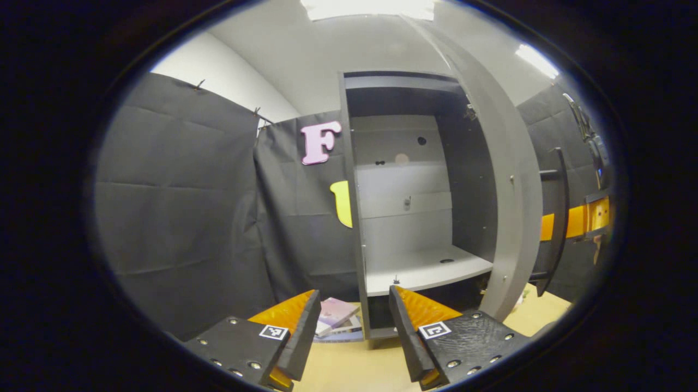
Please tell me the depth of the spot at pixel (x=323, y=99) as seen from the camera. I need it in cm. 246.8cm
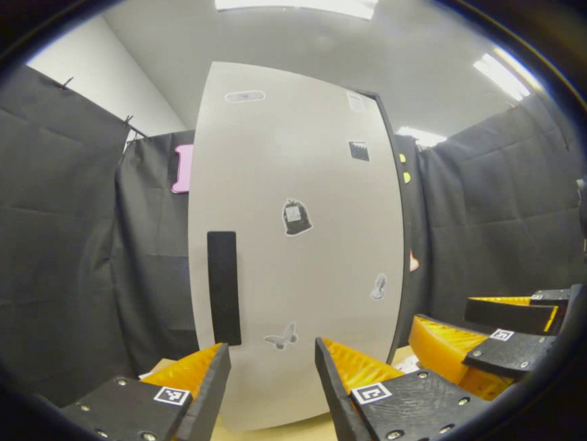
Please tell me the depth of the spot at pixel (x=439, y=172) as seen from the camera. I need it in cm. 106.6cm
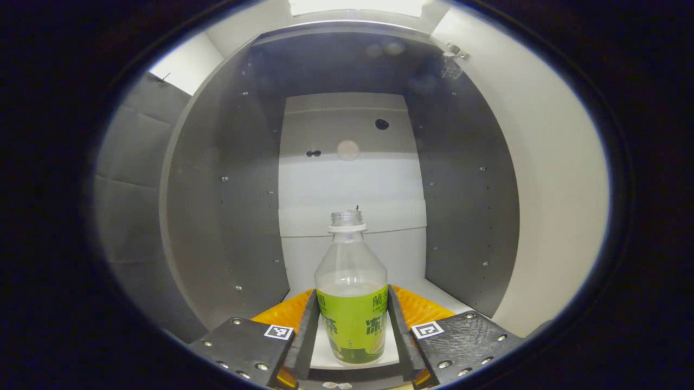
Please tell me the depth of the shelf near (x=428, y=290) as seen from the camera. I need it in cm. 31.3cm
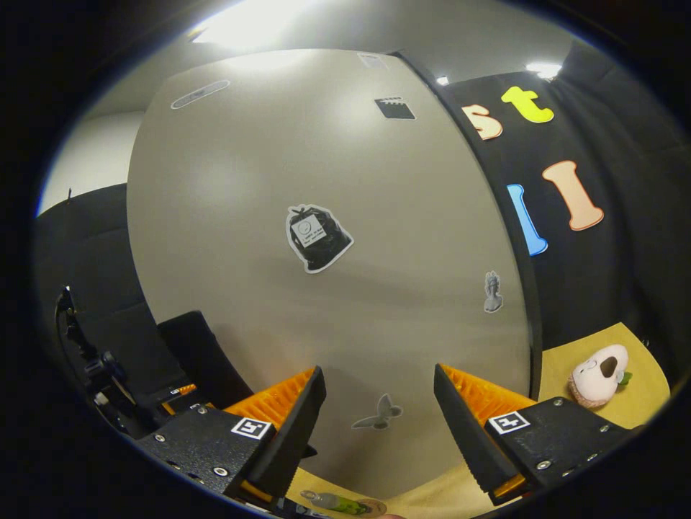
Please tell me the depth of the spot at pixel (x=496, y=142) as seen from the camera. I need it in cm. 72.3cm
